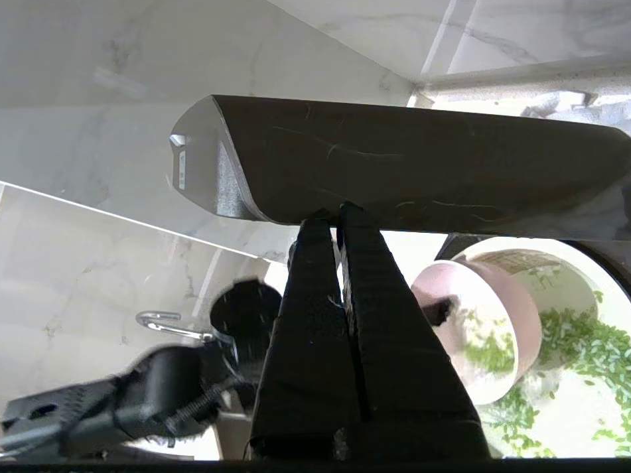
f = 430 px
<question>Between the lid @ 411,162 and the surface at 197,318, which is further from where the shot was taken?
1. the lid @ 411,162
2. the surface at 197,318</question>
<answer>2.</answer>
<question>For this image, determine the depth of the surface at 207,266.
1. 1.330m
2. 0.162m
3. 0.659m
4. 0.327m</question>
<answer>1.</answer>
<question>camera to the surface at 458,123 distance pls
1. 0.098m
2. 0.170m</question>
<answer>2.</answer>
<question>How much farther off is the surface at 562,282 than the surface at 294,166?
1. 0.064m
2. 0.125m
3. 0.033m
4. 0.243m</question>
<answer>4.</answer>
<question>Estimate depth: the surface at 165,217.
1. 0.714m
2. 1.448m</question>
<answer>1.</answer>
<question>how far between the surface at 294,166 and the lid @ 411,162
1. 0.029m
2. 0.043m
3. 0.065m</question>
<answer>2.</answer>
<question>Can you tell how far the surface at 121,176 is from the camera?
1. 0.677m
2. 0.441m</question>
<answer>1.</answer>
